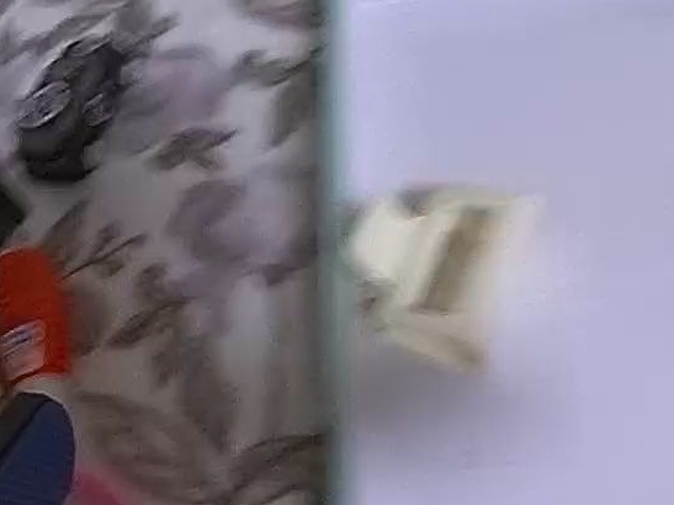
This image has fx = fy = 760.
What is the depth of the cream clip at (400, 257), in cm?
21.4
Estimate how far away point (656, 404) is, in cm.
20.6
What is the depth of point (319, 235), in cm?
25.6
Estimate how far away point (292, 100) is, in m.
0.292
